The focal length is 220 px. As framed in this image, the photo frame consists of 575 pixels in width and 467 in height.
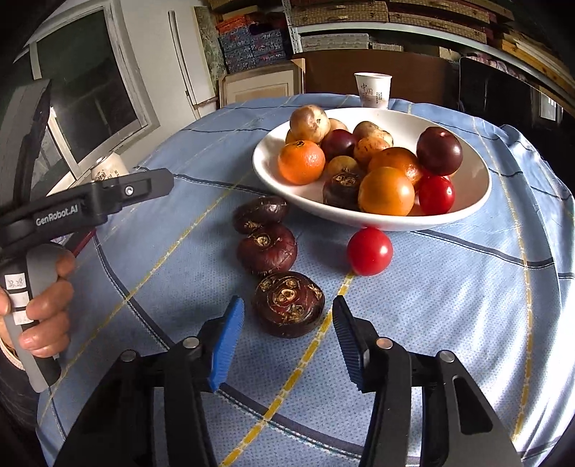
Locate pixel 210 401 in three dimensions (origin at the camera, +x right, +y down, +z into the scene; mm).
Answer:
(-46, 93, 101)

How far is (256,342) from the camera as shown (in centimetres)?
12.5

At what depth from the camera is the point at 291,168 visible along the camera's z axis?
187mm

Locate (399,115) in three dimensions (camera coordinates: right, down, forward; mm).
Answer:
(161, -189, 254)

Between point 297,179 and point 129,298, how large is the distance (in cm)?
19.3

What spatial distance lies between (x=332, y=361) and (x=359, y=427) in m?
0.043

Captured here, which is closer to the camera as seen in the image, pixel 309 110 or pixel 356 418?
pixel 356 418

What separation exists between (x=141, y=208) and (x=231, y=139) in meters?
0.198

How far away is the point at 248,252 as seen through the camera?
0.486 ft

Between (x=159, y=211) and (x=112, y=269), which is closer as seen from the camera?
(x=112, y=269)

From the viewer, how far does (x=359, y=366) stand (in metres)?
0.069

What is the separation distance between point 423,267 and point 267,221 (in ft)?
0.382

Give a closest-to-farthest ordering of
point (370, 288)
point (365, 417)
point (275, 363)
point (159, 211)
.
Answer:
1. point (365, 417)
2. point (275, 363)
3. point (370, 288)
4. point (159, 211)

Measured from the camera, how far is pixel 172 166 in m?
0.340

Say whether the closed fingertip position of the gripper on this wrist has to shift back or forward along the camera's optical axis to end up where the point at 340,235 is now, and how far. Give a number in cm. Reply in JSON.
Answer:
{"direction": "forward", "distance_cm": 4.0}

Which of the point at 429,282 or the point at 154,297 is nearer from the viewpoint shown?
the point at 429,282

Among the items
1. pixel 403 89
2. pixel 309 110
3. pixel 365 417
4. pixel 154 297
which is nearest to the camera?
pixel 365 417

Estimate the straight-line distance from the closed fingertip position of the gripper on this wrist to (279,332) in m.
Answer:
0.021

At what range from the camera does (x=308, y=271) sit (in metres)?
0.153

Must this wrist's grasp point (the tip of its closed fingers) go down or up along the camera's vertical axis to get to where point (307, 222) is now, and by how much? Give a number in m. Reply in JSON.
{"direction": "up", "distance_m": 0.055}

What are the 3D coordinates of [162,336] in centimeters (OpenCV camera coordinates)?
(-9.4, 6.8, 13.5)

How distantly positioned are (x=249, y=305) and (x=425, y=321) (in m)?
0.115

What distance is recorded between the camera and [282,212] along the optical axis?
0.498 ft

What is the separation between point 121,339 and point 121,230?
0.566ft

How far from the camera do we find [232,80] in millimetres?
1162

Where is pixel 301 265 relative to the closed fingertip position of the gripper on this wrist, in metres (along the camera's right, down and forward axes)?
(0.008, -0.022, 0.027)

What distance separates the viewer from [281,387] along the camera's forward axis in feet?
0.344
